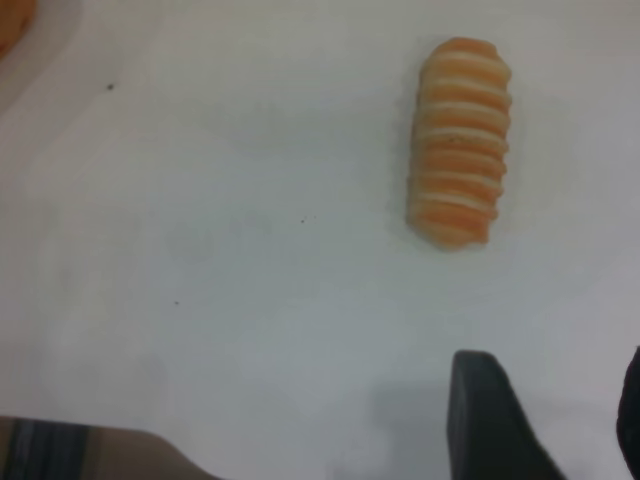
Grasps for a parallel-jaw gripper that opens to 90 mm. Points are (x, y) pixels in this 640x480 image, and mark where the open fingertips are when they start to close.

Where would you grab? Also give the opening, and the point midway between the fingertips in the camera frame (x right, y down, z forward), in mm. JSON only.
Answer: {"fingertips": [[395, 139], [518, 154]], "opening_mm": 84, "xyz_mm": [97, -67, 419]}

